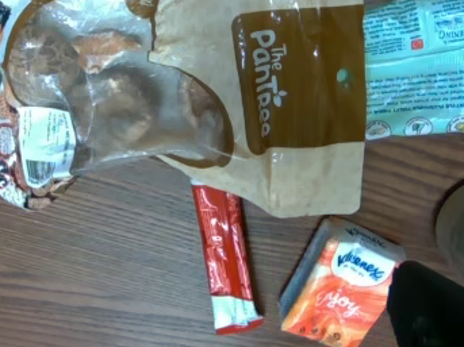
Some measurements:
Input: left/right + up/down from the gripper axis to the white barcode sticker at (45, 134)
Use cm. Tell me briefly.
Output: Go 7.9 cm to the left and 4.1 cm down.
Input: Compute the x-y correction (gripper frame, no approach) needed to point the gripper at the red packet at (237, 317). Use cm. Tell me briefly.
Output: Shift 3.6 cm to the right and 16.8 cm down.
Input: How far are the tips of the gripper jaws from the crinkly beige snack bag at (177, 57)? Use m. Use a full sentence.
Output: Distance from the claw tips to the crinkly beige snack bag at (177, 57) is estimated at 0.149 m.
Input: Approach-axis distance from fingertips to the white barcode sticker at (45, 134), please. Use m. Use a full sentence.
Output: Depth-wise, along the approach, the white barcode sticker at (45, 134) lies in front of the fingers by 0.154 m.
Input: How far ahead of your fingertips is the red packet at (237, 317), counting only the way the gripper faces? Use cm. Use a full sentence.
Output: The fingertips would draw even with the red packet at (237, 317) after a forward move of 13.8 cm.
